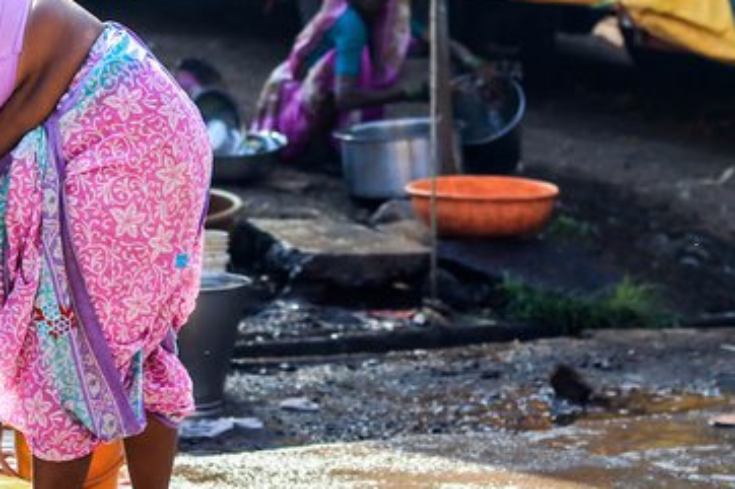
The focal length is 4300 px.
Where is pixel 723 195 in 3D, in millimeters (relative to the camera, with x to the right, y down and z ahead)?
(1541, -212, 18666)

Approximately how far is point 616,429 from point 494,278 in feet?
11.0

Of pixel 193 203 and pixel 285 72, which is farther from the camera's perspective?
pixel 285 72

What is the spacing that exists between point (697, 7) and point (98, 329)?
1142 centimetres

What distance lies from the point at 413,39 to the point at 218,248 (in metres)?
5.67

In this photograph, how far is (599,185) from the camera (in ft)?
62.7

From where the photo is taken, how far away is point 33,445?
8.16 meters

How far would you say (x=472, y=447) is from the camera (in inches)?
460

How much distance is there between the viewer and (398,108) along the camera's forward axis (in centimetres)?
1886

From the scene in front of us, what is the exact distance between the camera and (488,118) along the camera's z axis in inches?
734

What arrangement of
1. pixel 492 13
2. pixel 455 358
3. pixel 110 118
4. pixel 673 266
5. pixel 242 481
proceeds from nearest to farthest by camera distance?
pixel 110 118 → pixel 242 481 → pixel 455 358 → pixel 673 266 → pixel 492 13

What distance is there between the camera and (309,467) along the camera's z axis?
36.7ft

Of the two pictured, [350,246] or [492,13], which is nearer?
[350,246]

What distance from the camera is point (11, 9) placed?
7.89m

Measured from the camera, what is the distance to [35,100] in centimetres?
798

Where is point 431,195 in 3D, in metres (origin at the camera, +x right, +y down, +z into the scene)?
(0.23, -0.18, 15.70)

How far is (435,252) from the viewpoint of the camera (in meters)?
15.5

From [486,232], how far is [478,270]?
0.43 meters

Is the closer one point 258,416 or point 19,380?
point 19,380

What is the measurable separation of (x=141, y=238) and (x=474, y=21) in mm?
15502

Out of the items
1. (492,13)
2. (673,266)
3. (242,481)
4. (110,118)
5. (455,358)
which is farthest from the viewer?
(492,13)

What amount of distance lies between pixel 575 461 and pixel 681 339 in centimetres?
337

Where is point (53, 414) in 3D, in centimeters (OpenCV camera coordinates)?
(-59, 32, 806)
